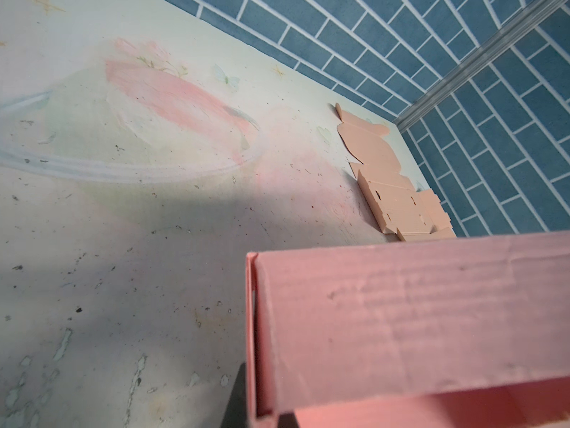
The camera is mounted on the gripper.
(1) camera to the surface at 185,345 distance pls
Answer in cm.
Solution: 16.1
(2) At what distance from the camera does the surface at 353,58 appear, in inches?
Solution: 23.1
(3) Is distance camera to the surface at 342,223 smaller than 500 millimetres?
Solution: Yes.
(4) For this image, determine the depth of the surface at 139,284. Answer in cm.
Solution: 16.0
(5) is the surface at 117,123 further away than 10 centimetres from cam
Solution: Yes.
